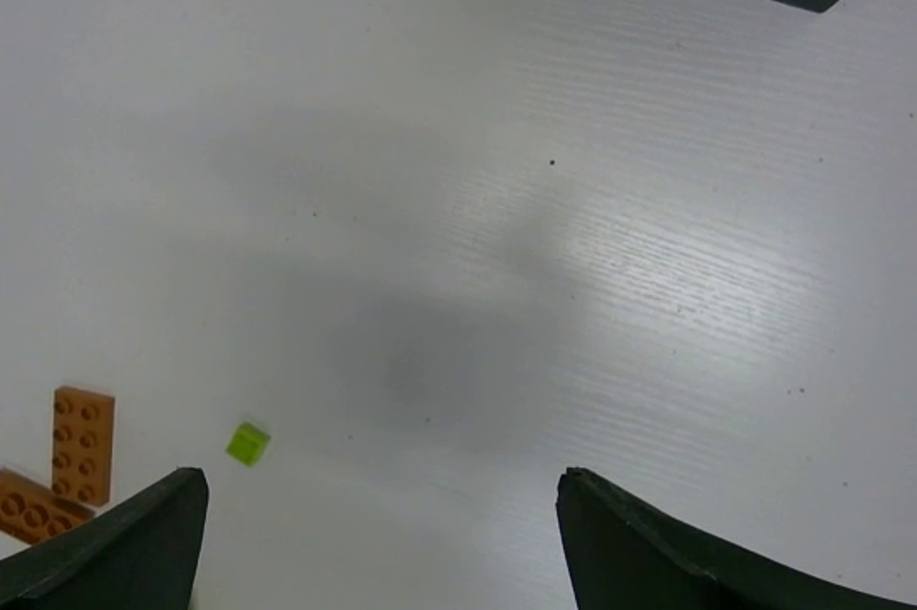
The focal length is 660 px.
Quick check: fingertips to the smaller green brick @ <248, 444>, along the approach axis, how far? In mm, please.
Around 120 millimeters to go.
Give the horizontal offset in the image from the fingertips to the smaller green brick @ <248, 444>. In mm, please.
Approximately 70 millimeters to the left.
